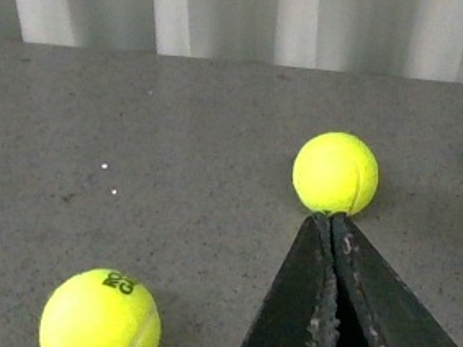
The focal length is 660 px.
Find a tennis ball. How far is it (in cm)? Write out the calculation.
Pixel: (100, 319)
Edges: (40, 329), (159, 329)
Apparent size = 159 - 40 = 119 px
Physical size ~ 6.6 cm
Distance = focal length * physical size / apparent size = 660 * 6.6 / 119 = 36.6 cm
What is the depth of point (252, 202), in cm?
53.4
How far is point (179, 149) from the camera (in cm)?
59.2
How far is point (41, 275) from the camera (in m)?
0.45
